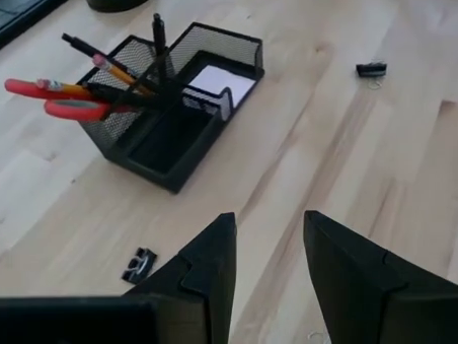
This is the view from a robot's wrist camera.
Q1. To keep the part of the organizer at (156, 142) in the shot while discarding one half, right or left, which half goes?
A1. Right.

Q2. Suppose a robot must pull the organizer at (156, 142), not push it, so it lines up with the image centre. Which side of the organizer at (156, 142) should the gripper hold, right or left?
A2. Right.

